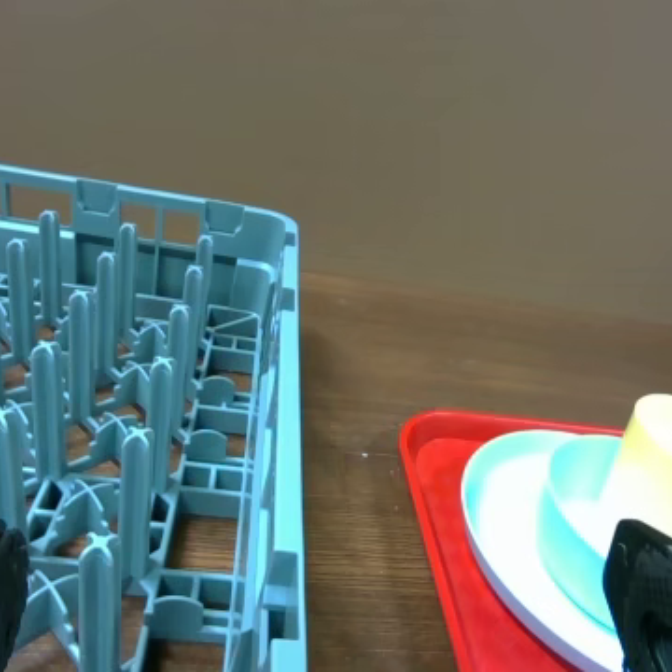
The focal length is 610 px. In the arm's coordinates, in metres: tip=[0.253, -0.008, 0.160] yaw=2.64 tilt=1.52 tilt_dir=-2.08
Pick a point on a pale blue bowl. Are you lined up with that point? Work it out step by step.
Pale blue bowl: pixel (570, 534)
Where the gripper would land if lowered straight down: below the image
Error right in the image ≈ 0.154 m
Error up in the image ≈ 0.150 m
Image right, in the arm's axes = (cos(yaw), sin(yaw)) = (cos(2.64), sin(2.64)) = (-0.877, 0.481)
Image up, in the arm's axes = (-sin(yaw), cos(yaw)) = (-0.481, -0.877)
Move = error right * image right + error up * image up = 0.154 * (-0.877, 0.481) + 0.150 * (-0.481, -0.877) = (-0.207, -0.057) m
Target = tip + move = (0.253, -0.008) + (-0.207, -0.057) = (0.046, -0.065) m
Length of the move = sqrt((-0.207)^2 + (-0.057)^2) = 0.215 m
Lined up (within 0.02 m)? 0.215 >= 0.02, so no
